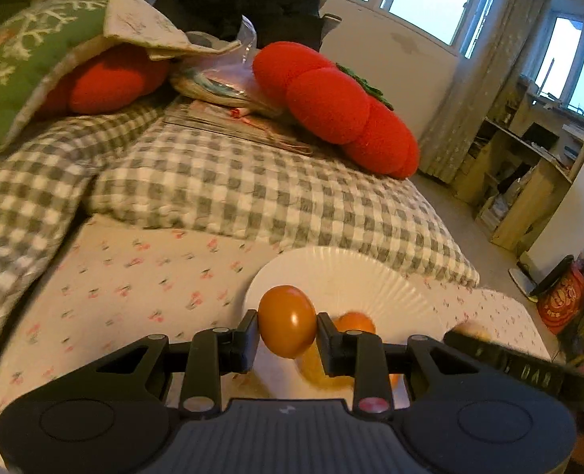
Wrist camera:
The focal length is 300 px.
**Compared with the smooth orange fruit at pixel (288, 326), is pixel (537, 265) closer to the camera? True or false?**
False.

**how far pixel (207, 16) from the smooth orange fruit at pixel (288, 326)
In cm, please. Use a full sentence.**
A string stretched from pixel (207, 16) to the smooth orange fruit at pixel (288, 326) would measure 108.0 centimetres.

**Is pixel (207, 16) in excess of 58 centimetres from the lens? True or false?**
True.

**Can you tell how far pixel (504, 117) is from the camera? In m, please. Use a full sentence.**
Pixel (504, 117) lies at roughly 1.935 metres from the camera.

